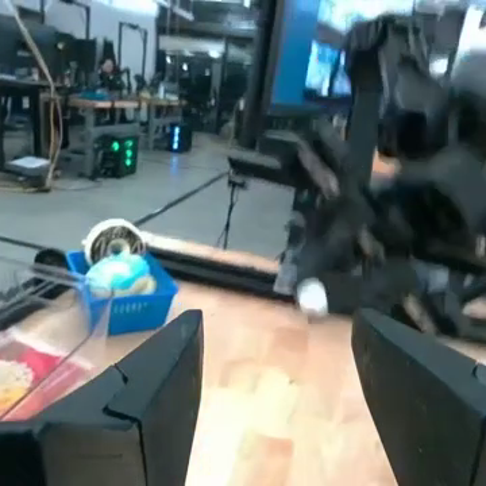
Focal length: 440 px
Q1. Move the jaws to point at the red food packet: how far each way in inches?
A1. left: 8.1; down: 6.8

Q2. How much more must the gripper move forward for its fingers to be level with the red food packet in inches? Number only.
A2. 8.2

